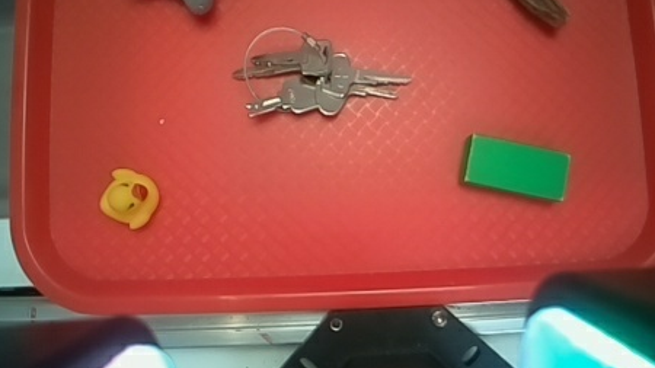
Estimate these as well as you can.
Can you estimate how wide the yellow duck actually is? The yellow duck is roughly 3.0 cm across.
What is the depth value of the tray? Along the camera's viewing axis, the tray is 29.4 cm out.
